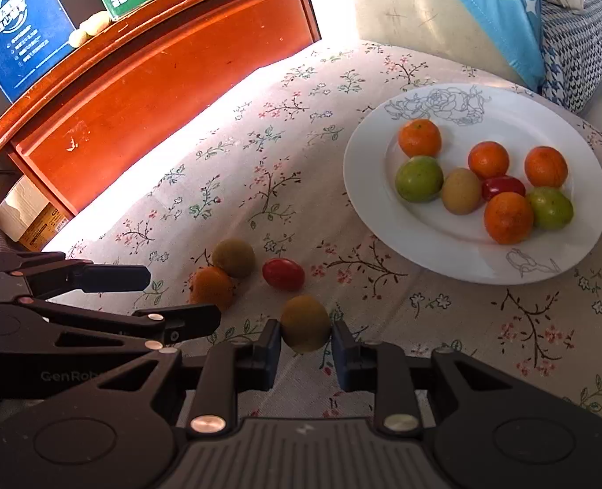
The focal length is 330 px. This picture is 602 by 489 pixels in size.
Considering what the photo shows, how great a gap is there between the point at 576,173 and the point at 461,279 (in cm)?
13.7

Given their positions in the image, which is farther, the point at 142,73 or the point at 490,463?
the point at 142,73

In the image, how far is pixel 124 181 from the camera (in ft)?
1.186

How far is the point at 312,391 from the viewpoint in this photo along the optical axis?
16.4 centimetres

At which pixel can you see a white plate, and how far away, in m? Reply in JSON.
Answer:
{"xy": [369, 201], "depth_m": 0.215}

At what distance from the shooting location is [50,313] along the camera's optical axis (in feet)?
0.350

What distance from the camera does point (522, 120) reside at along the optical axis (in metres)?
0.219

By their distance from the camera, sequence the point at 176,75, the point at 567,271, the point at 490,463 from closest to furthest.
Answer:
the point at 490,463 < the point at 567,271 < the point at 176,75

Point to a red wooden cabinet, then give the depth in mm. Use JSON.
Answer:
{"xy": [140, 87], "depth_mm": 335}

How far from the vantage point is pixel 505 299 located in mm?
162

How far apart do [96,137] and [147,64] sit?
0.356ft

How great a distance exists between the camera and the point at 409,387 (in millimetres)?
69

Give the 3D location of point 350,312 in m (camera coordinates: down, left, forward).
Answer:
(0.040, -0.029, 0.188)

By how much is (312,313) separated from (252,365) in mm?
54

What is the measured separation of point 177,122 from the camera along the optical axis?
39.4 cm

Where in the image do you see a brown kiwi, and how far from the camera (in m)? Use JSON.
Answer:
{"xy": [306, 322], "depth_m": 0.141}

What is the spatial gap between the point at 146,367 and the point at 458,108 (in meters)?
0.293

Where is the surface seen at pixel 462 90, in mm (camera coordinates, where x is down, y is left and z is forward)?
(-143, -149, 252)

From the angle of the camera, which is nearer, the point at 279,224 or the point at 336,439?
the point at 336,439

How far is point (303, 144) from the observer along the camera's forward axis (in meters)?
0.289
